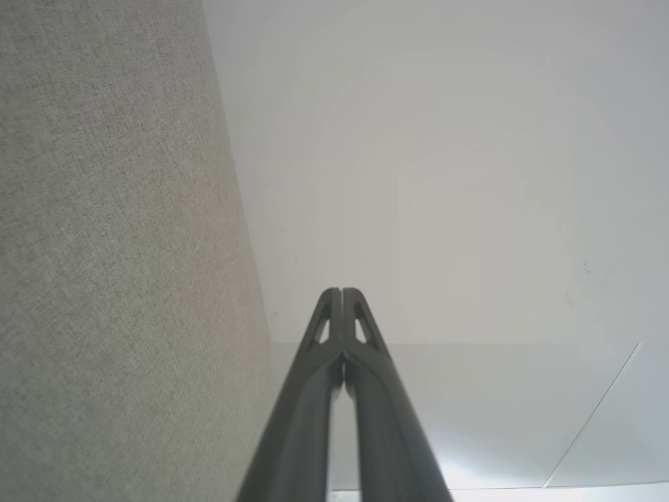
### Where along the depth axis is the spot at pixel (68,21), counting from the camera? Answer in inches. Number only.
6.3

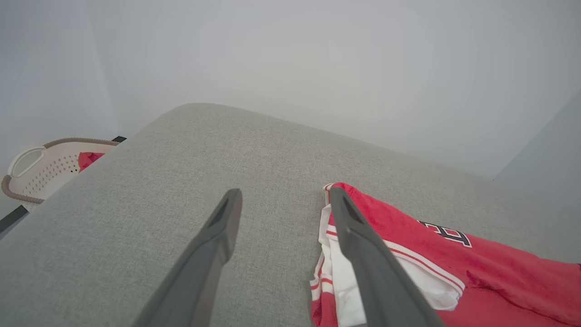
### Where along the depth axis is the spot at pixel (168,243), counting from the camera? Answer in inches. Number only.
9.4

